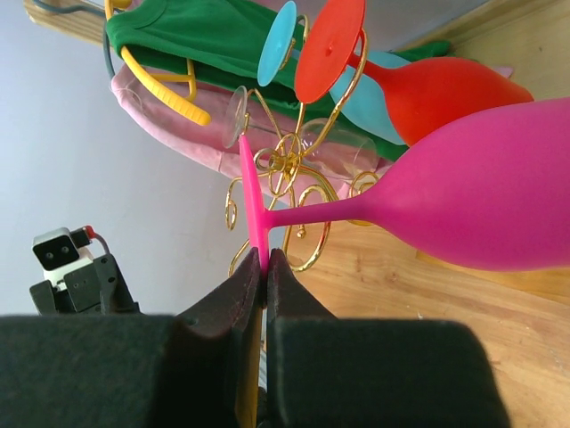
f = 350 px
Estimate the distance from the camera to pixel x=417, y=218.
(1) 0.140 m
(2) 0.243 m
(3) 0.735 m
(4) 0.423 m
Answer:
1
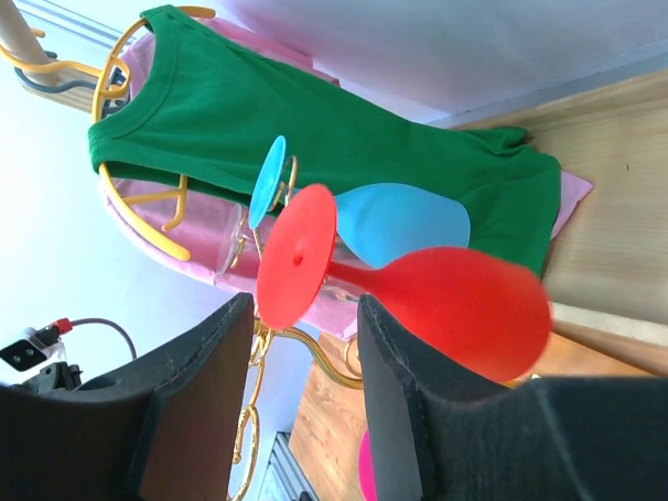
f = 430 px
Estimate the distance from the camera to pixel x=179, y=62.
(1) 1.428 m
(2) 0.258 m
(3) 0.807 m
(4) 0.456 m
Answer:
4
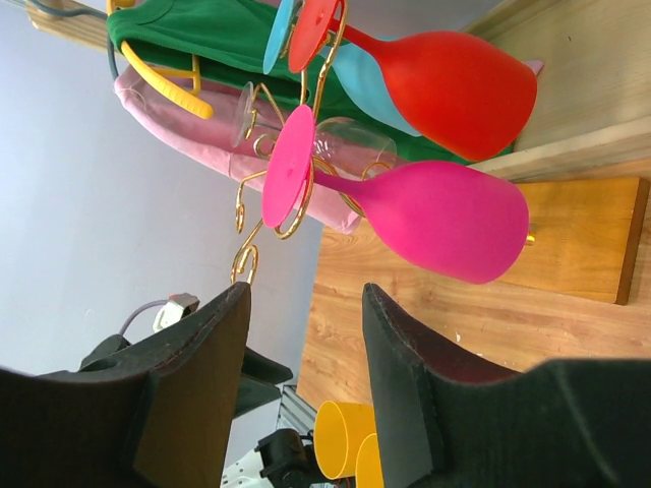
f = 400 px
Estimate the distance from the camera to pixel x=631, y=258.
(1) 0.361 m
(2) 0.213 m
Answer:
1
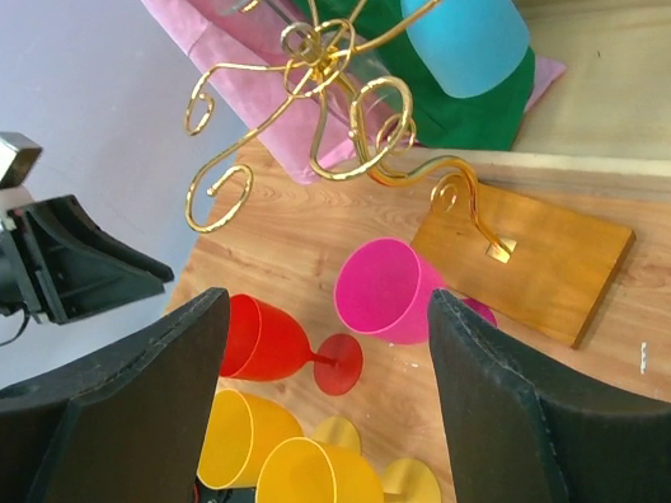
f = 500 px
Estimate the distance from the camera to pixel x=322, y=479.
(1) 0.239 m
(2) 0.788 m
(3) 0.434 m
Answer:
3
